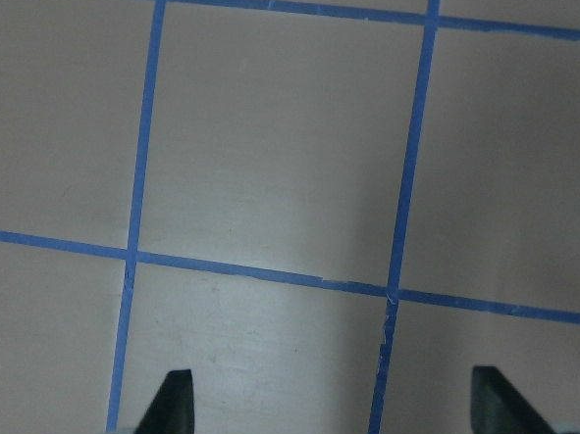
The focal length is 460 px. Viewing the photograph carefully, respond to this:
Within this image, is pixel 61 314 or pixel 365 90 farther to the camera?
pixel 61 314

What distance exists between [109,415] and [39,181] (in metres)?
0.231

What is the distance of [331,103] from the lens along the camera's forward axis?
40.0cm

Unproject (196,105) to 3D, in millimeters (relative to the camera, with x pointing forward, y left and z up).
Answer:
(412, 84, 101)

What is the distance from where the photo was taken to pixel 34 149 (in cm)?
42.9

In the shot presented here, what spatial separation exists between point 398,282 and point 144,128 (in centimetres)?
26.8

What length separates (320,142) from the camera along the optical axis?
1.321 ft

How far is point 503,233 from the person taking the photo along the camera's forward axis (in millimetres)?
391

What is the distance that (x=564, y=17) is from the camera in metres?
0.378

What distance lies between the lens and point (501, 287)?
39.3 cm

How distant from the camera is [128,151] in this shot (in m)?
0.420

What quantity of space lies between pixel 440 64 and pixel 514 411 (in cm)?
33.6

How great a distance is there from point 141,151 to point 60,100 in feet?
0.300

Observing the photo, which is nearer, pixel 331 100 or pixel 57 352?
pixel 331 100

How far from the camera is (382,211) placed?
40.0 centimetres

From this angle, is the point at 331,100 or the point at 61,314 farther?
the point at 61,314

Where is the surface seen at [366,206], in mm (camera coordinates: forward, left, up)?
(401, -68, 10)

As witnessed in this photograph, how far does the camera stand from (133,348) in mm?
427

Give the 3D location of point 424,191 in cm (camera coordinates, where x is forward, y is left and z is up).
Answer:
(39.6, -11.7, 2.2)

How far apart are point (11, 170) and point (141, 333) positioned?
0.198 metres

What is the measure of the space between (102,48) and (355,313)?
1.095 feet
